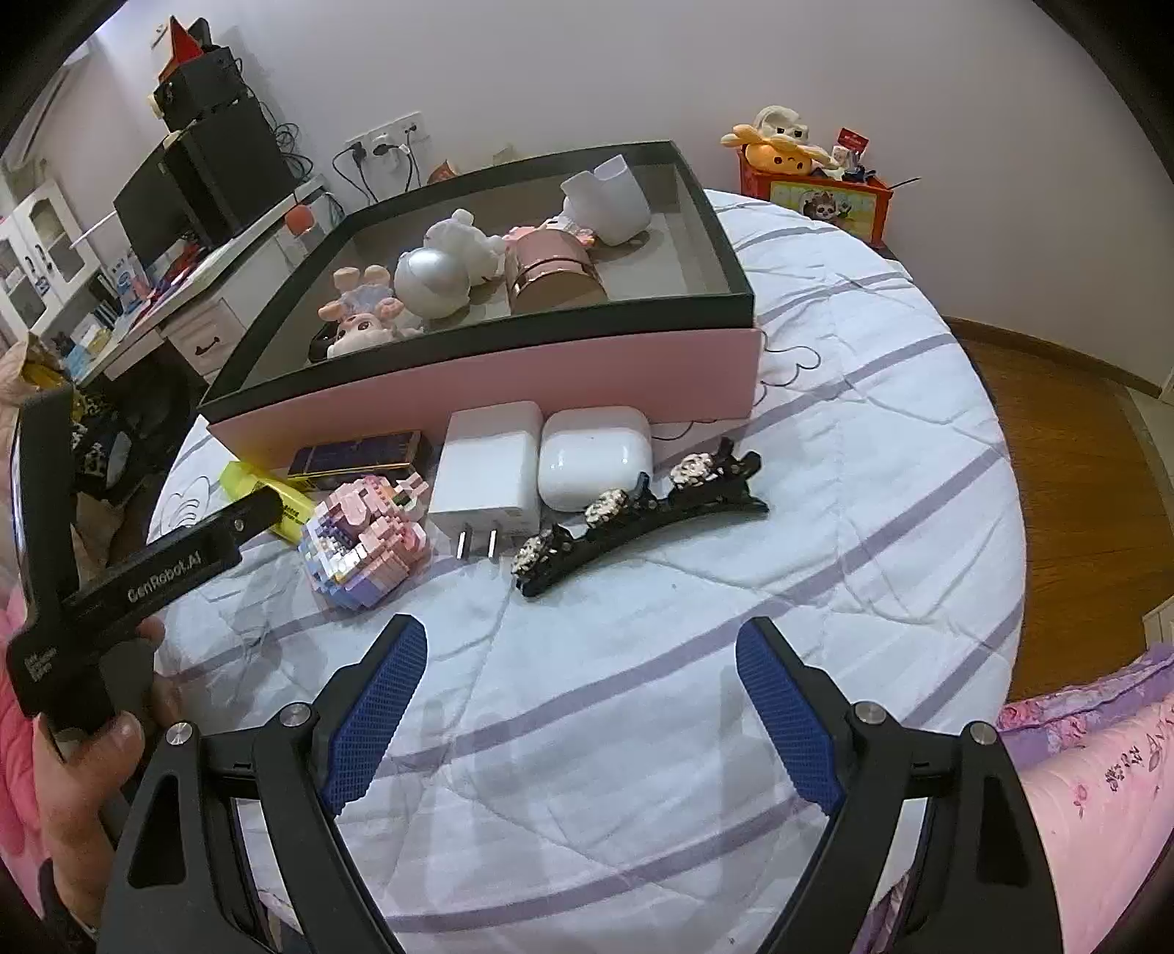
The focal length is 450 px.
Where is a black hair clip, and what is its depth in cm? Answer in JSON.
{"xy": [706, 481], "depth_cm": 14.4}
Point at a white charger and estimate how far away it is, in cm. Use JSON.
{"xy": [486, 472], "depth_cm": 16.5}
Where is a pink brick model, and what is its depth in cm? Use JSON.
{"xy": [365, 538], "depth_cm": 15.8}
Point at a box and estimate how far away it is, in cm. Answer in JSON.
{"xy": [853, 207], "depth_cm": 68.8}
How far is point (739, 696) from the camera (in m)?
0.122
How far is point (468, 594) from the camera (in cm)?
16.0
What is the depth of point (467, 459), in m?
0.171
